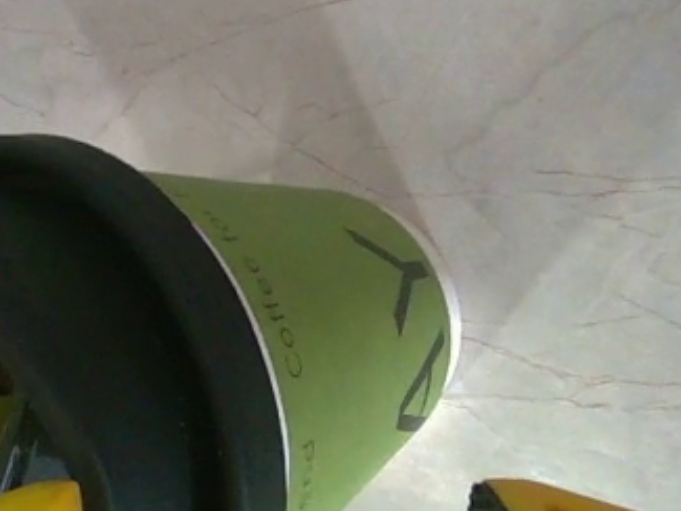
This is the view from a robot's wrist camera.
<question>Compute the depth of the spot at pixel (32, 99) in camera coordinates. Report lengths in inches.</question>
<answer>About 10.3 in.</answer>
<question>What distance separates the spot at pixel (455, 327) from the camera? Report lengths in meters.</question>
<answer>About 0.197 m.</answer>
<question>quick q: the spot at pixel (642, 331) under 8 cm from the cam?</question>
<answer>no</answer>
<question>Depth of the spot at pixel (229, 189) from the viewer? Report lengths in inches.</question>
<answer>That's 5.5 in.</answer>
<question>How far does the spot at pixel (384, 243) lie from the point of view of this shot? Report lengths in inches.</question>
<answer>I'd say 6.7 in.</answer>
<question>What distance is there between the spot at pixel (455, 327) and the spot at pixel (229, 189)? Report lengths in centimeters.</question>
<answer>Straight line: 7.9 cm.</answer>
